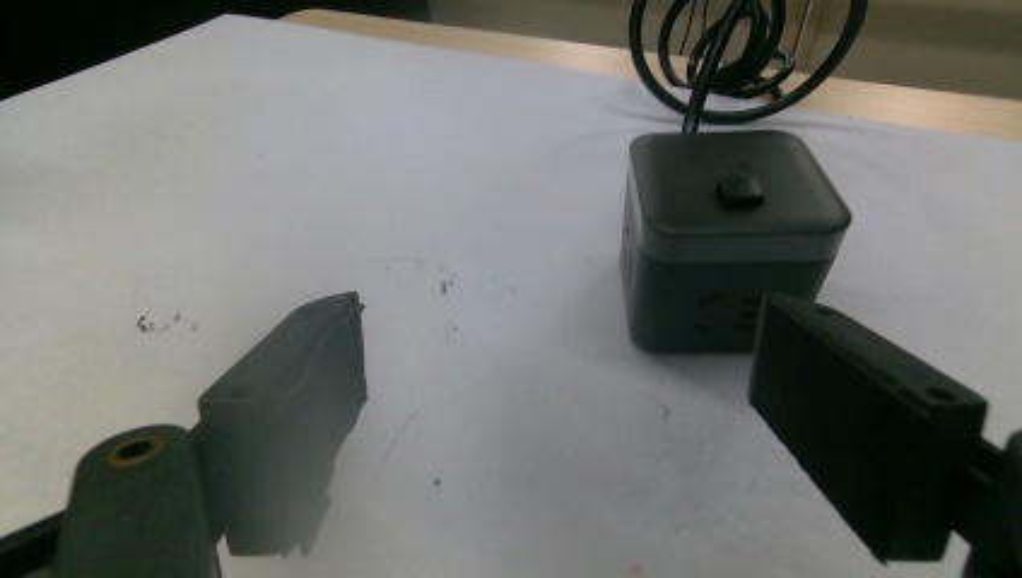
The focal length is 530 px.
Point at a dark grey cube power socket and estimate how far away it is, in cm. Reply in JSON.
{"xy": [736, 210], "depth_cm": 15.5}
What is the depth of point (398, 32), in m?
0.519
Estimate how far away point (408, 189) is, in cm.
28.1
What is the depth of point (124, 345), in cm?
21.6
